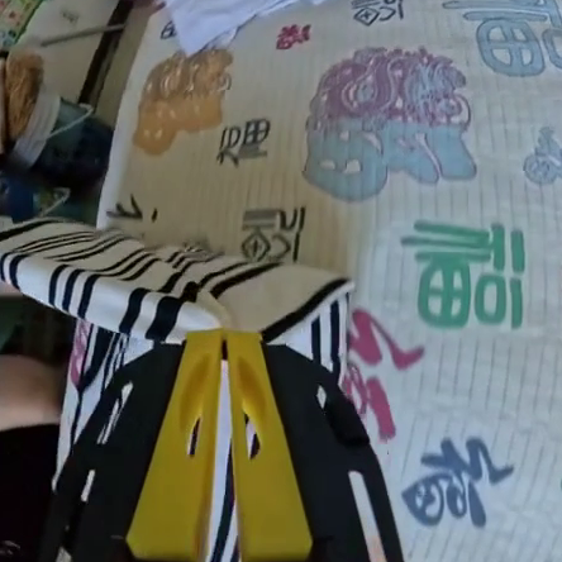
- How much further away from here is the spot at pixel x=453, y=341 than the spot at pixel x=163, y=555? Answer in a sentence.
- Along the optical axis, the spot at pixel x=453, y=341 lies beyond the spot at pixel x=163, y=555 by 20.9 centimetres.
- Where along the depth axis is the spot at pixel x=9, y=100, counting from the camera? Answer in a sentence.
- Relative to the camera, the spot at pixel x=9, y=100 sits at a depth of 81.4 centimetres.
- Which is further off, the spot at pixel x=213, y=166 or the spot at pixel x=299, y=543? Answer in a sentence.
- As for the spot at pixel x=213, y=166 and the spot at pixel x=299, y=543, the farther away is the spot at pixel x=213, y=166.
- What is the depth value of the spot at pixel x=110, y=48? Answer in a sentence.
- From where the picture was taken, the spot at pixel x=110, y=48 is about 134.5 centimetres away.
